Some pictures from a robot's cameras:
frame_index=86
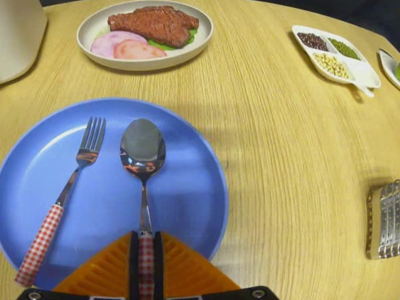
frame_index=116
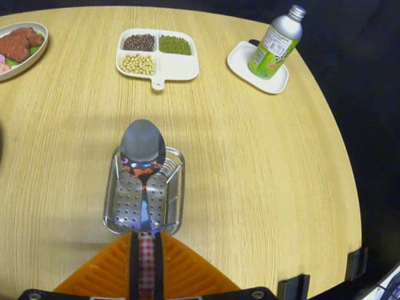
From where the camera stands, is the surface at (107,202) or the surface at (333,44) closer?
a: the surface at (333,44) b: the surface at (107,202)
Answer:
b
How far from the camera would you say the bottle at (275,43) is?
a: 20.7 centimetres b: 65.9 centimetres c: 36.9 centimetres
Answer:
c
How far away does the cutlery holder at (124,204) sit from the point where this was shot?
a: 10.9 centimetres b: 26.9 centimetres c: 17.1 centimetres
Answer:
b
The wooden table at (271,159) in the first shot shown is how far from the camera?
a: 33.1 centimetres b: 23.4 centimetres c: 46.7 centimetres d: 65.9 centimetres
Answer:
b
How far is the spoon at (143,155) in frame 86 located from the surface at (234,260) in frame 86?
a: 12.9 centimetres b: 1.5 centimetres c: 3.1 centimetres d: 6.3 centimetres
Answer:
a
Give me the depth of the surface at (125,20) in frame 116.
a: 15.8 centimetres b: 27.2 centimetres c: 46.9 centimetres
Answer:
c
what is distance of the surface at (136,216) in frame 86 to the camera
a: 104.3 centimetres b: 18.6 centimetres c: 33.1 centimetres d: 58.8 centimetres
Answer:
b
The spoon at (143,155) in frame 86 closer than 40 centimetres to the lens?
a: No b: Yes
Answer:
b
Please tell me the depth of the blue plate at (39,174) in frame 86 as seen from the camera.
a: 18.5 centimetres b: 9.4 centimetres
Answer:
a
